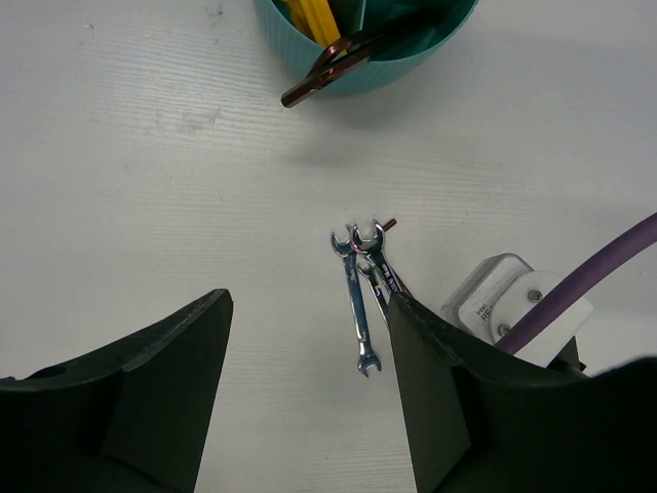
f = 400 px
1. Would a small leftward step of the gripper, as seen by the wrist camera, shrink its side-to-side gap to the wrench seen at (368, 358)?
no
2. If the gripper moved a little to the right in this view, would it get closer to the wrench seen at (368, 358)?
yes
